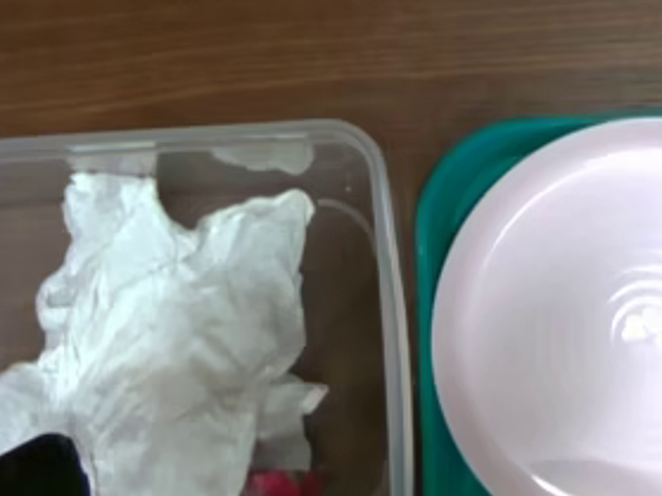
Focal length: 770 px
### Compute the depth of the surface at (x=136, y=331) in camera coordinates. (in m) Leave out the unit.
0.347

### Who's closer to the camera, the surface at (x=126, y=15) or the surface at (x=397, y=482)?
surface at (x=397, y=482)

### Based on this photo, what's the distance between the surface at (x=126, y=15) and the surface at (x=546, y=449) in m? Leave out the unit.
0.287

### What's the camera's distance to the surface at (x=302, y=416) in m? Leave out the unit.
0.337

